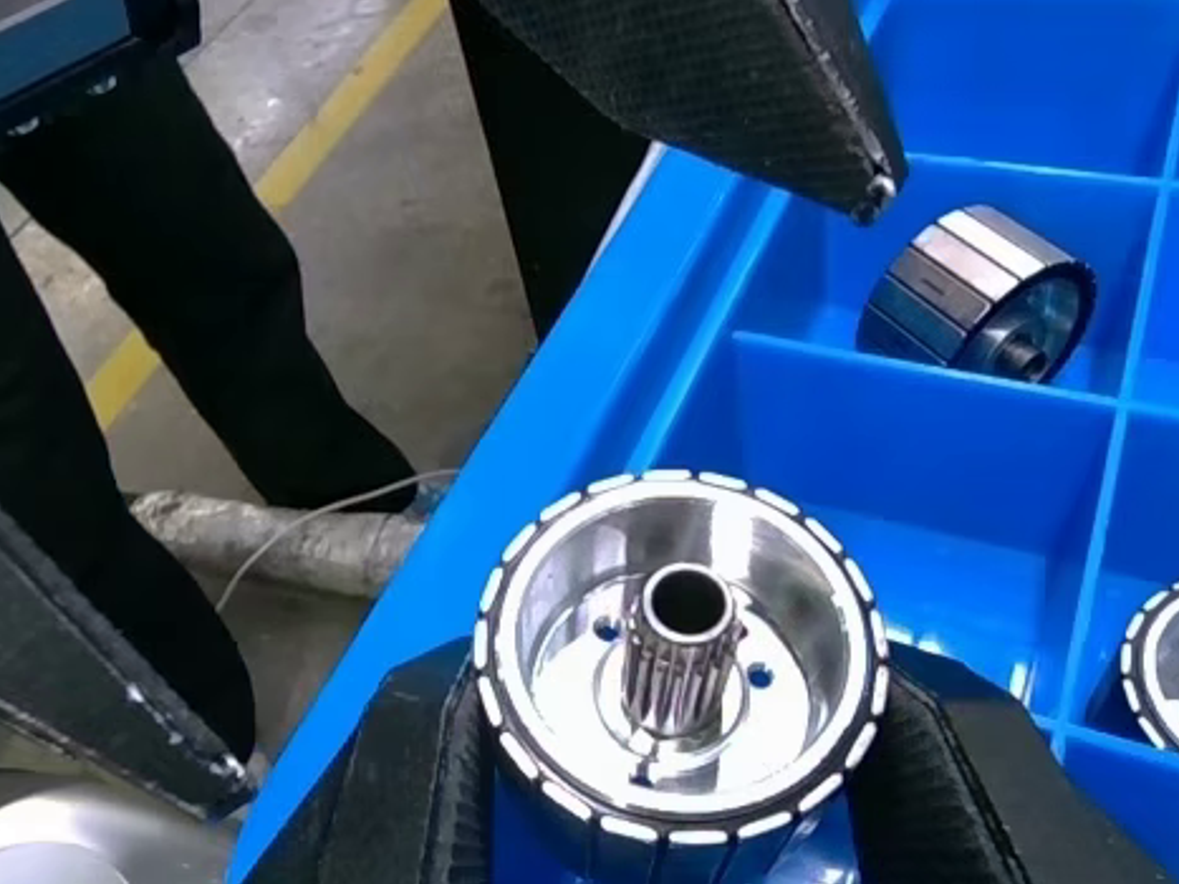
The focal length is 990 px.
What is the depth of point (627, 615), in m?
0.087
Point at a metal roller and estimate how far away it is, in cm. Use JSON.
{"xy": [983, 296], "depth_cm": 15.8}
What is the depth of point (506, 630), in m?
0.088
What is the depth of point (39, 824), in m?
0.278
